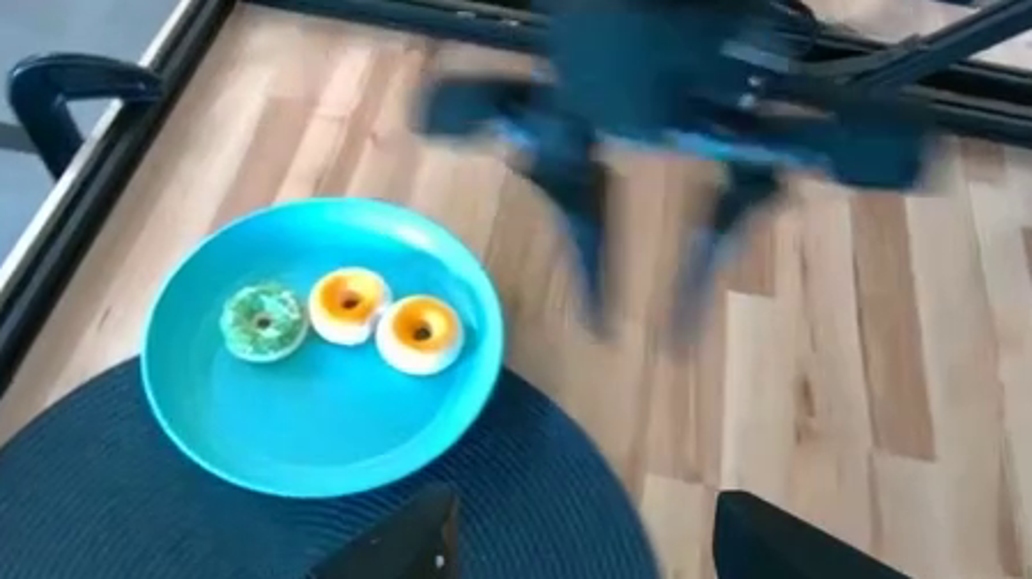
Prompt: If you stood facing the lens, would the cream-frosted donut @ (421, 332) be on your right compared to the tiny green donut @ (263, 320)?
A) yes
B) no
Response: B)

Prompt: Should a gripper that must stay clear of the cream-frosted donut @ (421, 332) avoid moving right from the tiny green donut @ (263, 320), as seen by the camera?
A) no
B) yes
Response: B)

